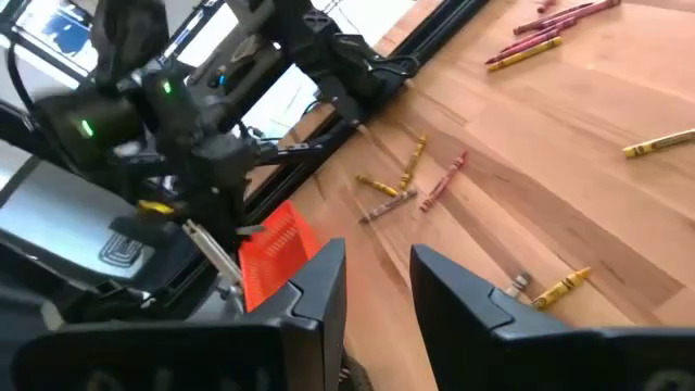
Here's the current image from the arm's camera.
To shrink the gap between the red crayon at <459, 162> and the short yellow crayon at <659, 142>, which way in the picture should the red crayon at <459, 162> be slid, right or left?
right

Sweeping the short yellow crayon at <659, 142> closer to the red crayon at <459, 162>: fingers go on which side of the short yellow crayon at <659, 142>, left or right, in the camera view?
right

